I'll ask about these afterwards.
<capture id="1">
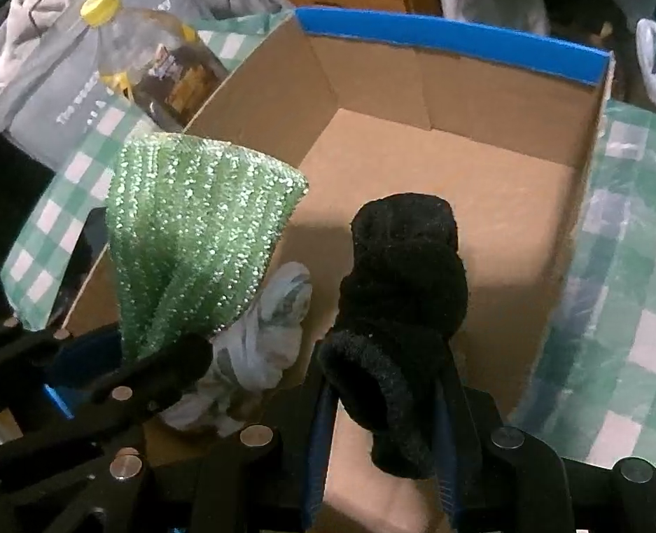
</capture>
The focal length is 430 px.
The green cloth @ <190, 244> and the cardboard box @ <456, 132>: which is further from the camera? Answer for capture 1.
The cardboard box.

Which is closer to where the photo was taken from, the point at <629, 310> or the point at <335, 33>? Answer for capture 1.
The point at <629, 310>.

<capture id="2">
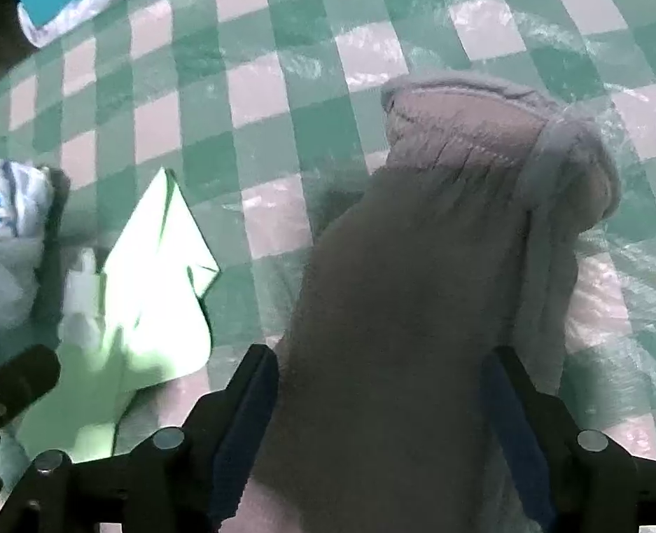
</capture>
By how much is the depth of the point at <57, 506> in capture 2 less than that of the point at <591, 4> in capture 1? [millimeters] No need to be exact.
530 mm.

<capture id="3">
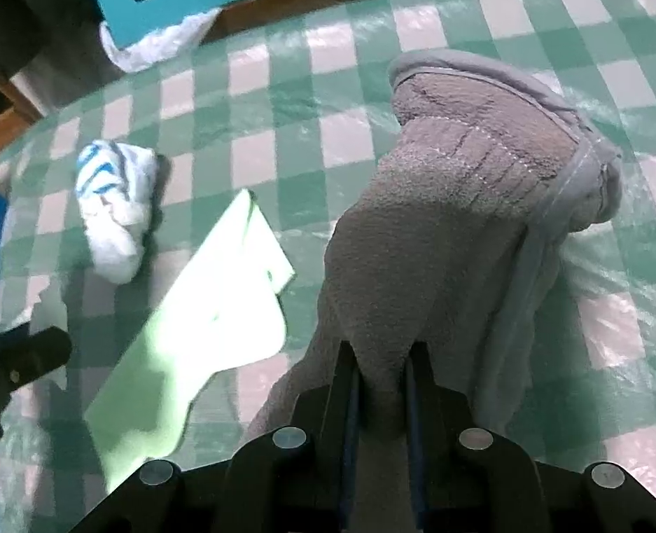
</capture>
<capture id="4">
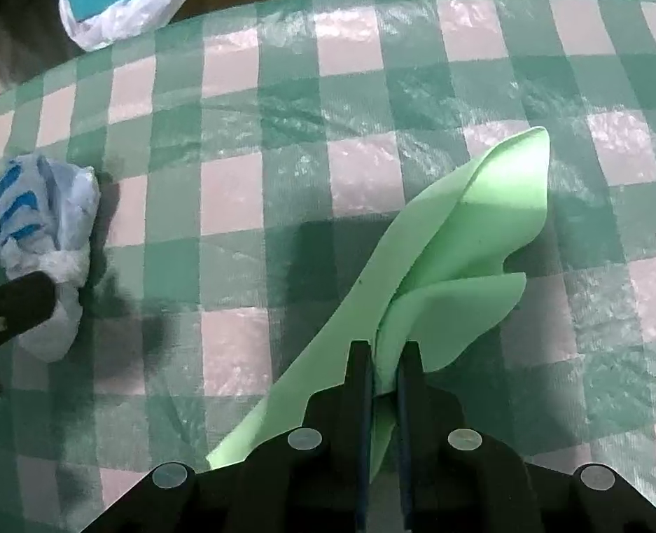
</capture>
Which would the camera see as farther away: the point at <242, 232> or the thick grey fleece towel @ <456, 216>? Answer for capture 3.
The point at <242, 232>.

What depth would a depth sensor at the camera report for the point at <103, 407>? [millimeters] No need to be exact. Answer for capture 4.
172 mm.

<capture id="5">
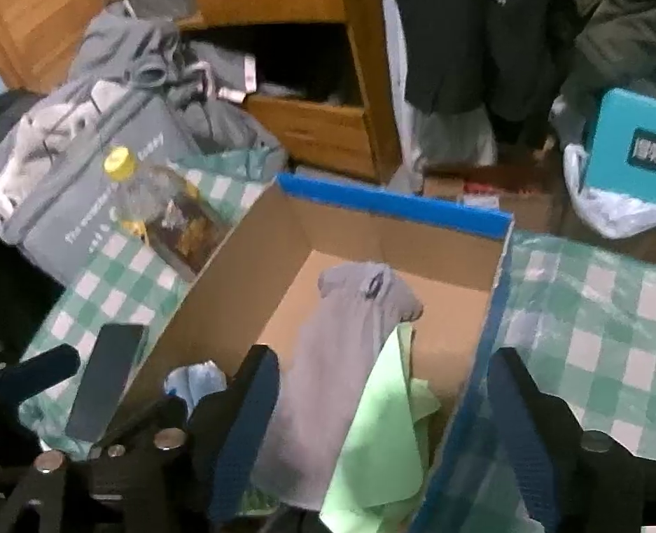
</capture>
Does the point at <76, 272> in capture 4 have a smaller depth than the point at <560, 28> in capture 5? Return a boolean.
True

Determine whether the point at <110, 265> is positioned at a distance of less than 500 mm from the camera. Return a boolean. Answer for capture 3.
True

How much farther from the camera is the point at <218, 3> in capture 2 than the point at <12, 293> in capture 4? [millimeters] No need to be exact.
91 mm.

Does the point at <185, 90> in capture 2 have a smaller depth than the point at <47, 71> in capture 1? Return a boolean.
True

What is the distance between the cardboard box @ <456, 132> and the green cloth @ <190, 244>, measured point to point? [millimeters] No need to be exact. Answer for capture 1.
234 mm.

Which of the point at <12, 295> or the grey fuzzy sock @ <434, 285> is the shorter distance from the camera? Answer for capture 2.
The grey fuzzy sock @ <434, 285>.

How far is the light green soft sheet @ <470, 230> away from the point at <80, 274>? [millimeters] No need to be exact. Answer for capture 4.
164 mm.

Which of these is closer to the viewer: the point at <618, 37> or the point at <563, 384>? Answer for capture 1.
The point at <563, 384>.

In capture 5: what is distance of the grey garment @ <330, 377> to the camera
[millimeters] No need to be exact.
321 mm.

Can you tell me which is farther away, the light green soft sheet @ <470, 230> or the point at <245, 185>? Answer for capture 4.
The point at <245, 185>.

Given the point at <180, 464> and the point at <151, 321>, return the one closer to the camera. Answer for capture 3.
The point at <180, 464>.

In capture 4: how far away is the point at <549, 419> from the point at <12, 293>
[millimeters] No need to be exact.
198 mm.

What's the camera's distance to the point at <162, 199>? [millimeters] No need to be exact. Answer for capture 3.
276 mm.

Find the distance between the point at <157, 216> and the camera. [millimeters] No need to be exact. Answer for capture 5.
386 mm.

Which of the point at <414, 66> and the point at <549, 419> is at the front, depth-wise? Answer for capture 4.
The point at <549, 419>.

